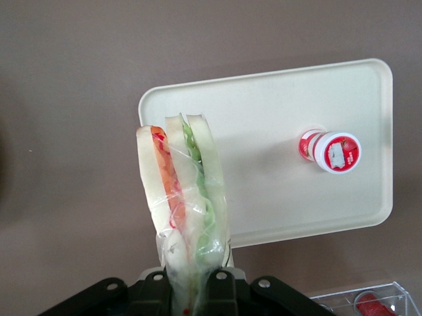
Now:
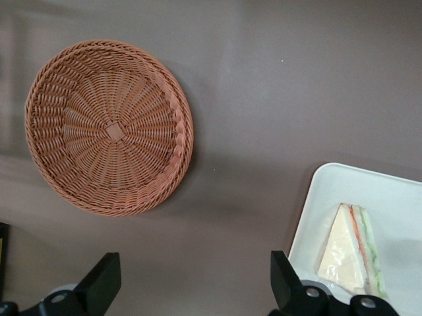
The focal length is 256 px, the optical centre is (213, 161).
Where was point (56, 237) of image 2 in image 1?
out of view
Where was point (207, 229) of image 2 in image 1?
[59, 223]
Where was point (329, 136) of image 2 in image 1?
[138, 61]
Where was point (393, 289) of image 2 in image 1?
[288, 204]
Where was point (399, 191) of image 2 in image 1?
[243, 93]
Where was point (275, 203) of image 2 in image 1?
[118, 162]
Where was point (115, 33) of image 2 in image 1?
out of view
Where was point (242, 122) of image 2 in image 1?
[34, 83]
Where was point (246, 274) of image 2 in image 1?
[128, 254]
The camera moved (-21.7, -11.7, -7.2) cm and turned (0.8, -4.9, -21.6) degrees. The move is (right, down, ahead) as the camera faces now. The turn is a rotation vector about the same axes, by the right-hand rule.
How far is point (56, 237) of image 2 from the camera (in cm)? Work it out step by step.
Same point in image 1: out of view, so can't triangulate
Estimated depth ≈ 53.0 cm
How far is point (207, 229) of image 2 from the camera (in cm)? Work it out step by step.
Same point in image 1: (59, 223)
Lens distortion: small
With the camera's turn undone = (59, 223) rotated by (-0.8, 4.9, 21.6) degrees = (75, 169)
Shift in x = 75 - 207 = -132 px
Pixels from centre = 75 - 213 = -138 px
Depth = (focal length × move right - pixels from centre × move ahead) / shift = (256 × (-21.7) - (-138) × (-7.2)) / (-132) = (-5555.2 - 993.6) / (-132) = -6548.8 / (-132) = 49.6 cm
